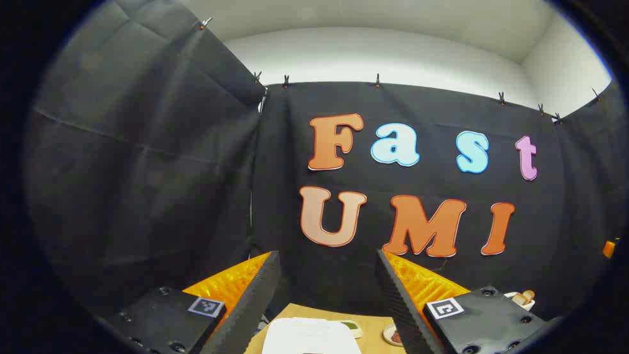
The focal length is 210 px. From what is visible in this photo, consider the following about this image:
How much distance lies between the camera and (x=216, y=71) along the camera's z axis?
0.729m

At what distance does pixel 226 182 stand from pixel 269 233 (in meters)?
0.385

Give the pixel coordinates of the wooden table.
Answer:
(369, 328)

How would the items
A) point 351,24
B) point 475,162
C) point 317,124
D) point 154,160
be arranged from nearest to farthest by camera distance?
point 154,160, point 475,162, point 317,124, point 351,24

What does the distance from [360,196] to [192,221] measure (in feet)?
2.319

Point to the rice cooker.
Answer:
[312,352]

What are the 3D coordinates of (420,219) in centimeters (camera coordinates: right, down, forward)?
(44.5, 21.1, 76.7)

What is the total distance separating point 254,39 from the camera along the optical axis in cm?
161.0

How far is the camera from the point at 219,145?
0.832 m

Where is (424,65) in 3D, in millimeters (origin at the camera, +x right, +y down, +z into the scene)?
(770, -898, 1089)

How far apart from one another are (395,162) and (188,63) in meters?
0.997

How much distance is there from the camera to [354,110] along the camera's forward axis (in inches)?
38.52

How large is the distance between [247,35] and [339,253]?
249.8 cm

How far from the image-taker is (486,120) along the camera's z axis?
729mm

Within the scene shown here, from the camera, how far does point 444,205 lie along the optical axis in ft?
2.431

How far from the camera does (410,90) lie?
899 mm

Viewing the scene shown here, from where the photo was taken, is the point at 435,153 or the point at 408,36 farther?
the point at 408,36

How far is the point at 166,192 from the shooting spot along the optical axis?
1.812ft

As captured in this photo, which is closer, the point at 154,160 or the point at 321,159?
the point at 154,160
